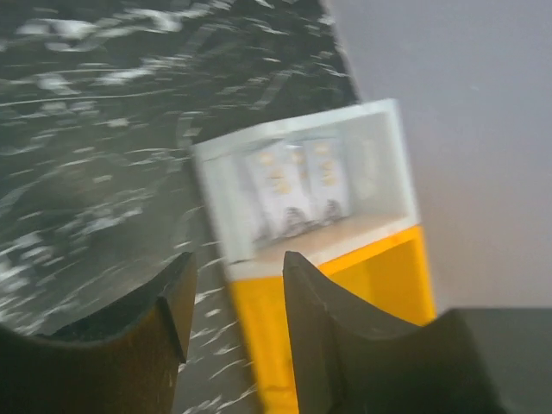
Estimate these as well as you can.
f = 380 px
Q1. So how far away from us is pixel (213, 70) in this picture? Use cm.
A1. Around 34.7 centimeters

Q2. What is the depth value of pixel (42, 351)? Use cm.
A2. Around 4.3 centimeters

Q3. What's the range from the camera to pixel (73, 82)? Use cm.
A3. Around 28.7 centimeters

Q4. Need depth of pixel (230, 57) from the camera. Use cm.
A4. Around 35.5 centimeters

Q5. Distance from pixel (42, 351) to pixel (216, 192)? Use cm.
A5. Around 27.3 centimeters

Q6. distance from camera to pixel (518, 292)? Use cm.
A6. Around 39.2 centimeters

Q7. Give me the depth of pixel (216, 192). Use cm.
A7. Around 31.3 centimeters

